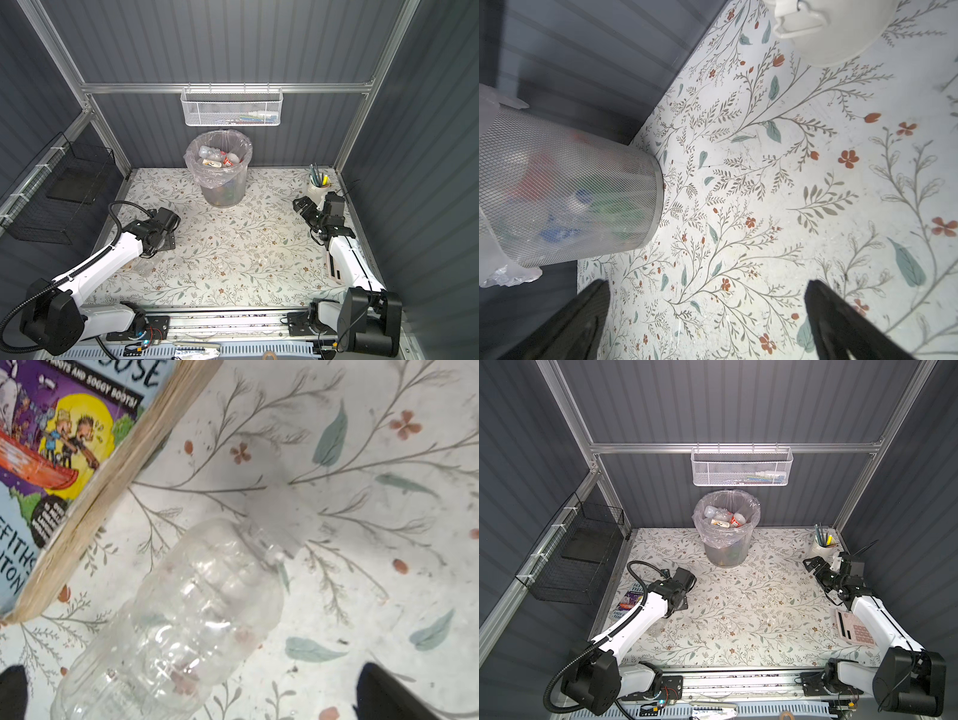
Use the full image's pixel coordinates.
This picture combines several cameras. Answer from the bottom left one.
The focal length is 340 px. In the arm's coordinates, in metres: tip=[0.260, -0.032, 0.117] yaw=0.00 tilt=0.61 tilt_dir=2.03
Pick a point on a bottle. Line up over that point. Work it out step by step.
Bottle: at (166, 649)
Going straight down, the gripper lands at: (223, 626)
Gap right in the picture ≈ -0.026 m
Gap up in the picture ≈ -0.011 m
Picture right, in the arm's axes = (cos(yaw), sin(yaw)) = (cos(0.00), sin(0.00)) = (1.000, 0.000)
Picture up, in the arm's axes = (-sin(yaw), cos(yaw)) = (0.000, 1.000)
Move = gap right · picture right + gap up · picture up = -0.026 · (1.000, 0.000) + (-0.011) · (0.000, 1.000) = (-0.026, -0.011) m
Target = tip + move = (0.260, -0.032) + (-0.026, -0.011) = (0.234, -0.043) m
Length of the move = √((-0.026)² + (-0.011)²) = 0.028 m
Lined up before moving (within 0.02 m)? 0.028 ≥ 0.02, so no
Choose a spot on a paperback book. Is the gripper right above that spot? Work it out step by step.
Paperback book: at (68, 416)
Going straight down, the gripper lands at: (223, 626)
Gap right in the picture ≈ -0.100 m
Gap up in the picture ≈ 0.103 m
Picture right, in the arm's axes = (cos(yaw), sin(yaw)) = (cos(0.00), sin(0.00)) = (1.000, 0.000)
Picture up, in the arm's axes = (-sin(yaw), cos(yaw)) = (0.000, 1.000)
Move = gap right · picture right + gap up · picture up = -0.100 · (1.000, 0.000) + 0.103 · (0.000, 1.000) = (-0.100, 0.103) m
Target = tip + move = (0.260, -0.032) + (-0.100, 0.103) = (0.160, 0.071) m
Length of the move = √((-0.100)² + 0.103²) = 0.144 m
Lined up (within 0.02 m)? 0.144 ≥ 0.02, so no
